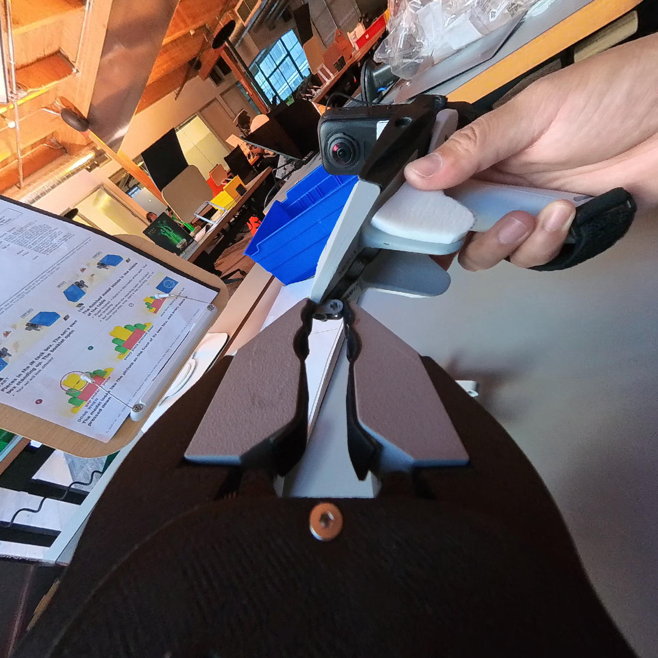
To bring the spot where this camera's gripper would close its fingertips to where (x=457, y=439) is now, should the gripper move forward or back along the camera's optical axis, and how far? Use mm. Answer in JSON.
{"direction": "back", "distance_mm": 84}

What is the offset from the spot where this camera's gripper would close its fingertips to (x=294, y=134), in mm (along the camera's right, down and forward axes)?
(-108, -593, 711)

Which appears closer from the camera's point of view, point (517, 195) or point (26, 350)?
point (517, 195)

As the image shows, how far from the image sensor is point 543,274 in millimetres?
225

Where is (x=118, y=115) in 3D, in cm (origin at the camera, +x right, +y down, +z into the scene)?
(-372.2, -377.0, 487.9)

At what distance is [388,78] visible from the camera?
0.684m

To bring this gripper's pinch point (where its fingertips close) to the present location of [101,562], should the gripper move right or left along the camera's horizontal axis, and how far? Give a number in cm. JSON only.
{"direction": "left", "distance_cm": 3.9}

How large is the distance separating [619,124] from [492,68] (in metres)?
0.416

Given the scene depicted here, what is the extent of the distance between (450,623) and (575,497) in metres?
0.152

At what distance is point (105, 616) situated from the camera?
0.040 metres

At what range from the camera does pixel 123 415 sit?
38.6cm

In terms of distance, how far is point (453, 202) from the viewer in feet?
0.444

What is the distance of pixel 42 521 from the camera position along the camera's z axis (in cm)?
155.9

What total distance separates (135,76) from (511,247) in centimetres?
637.9

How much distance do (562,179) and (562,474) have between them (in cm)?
15.7

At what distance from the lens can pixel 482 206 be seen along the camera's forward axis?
0.499 ft

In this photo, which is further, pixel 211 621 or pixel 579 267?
pixel 579 267

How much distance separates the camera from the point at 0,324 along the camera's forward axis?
1.264 feet

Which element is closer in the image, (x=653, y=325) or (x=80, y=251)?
(x=653, y=325)

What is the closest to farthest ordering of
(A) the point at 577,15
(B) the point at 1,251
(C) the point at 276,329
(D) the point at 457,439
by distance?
(D) the point at 457,439 < (C) the point at 276,329 < (A) the point at 577,15 < (B) the point at 1,251

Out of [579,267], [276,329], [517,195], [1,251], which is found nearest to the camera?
[276,329]

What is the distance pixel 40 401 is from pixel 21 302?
0.158m

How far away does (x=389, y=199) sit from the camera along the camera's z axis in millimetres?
138

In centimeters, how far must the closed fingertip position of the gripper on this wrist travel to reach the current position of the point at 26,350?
47.8

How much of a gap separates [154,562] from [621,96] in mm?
215

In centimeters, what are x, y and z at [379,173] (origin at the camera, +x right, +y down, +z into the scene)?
(2.5, -7.8, 13.8)

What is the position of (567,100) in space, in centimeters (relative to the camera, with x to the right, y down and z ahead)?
(10.6, -10.2, 12.3)
